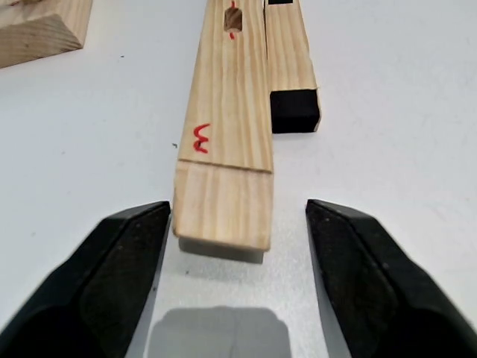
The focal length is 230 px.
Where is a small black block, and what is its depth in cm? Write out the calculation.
Location: (295, 111)
Edge pixels: (294, 90), (296, 132)
Size in the image = √((296 - 294)² + (132 - 90)²) = 42 px
Actual size ≈ 2.0 cm
Distance = focal length × actual size / size in the image = 230 × 2.0 / 42 = 11.0 cm
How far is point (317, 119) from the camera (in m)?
0.109
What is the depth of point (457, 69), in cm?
12.4
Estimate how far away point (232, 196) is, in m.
0.085
